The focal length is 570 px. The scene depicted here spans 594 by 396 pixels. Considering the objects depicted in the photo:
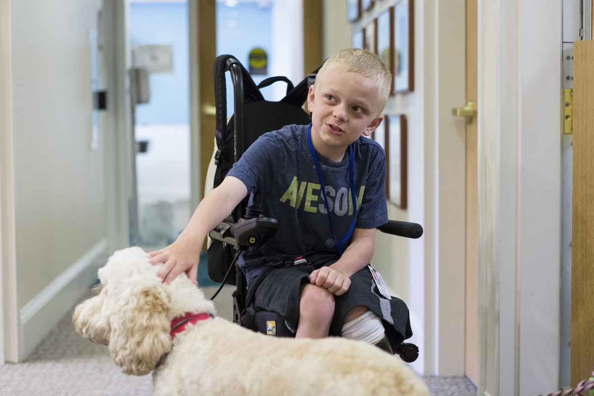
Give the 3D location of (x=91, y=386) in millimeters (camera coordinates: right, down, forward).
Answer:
(-820, 752, 2285)

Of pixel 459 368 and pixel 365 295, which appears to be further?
pixel 459 368

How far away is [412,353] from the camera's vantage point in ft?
4.53

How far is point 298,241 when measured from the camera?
59.6 inches

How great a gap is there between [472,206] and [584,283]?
66cm

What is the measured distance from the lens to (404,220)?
8.85 ft

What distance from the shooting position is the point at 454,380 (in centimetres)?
231

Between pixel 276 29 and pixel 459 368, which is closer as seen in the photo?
pixel 459 368

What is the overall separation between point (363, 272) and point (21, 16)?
2.05 meters

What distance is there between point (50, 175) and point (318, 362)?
256 cm

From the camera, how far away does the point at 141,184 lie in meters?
5.18

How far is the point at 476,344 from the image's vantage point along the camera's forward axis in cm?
224

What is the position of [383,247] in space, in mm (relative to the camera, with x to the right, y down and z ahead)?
(470, 268, 3115)

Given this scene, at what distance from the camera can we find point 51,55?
3053 mm

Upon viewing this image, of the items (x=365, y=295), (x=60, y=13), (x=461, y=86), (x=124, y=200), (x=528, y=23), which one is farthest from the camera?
(x=124, y=200)

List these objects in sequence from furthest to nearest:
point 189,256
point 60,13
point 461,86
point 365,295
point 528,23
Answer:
point 60,13 → point 461,86 → point 528,23 → point 365,295 → point 189,256

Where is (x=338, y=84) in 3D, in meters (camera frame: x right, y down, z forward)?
(0.10, -0.28, 1.40)

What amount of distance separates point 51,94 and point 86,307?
2306 mm

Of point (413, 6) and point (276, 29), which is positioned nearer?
point (413, 6)

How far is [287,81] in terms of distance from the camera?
1.95 metres

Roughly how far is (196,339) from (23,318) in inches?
75.1

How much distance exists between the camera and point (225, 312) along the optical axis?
3211 mm

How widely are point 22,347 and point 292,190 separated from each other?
175cm
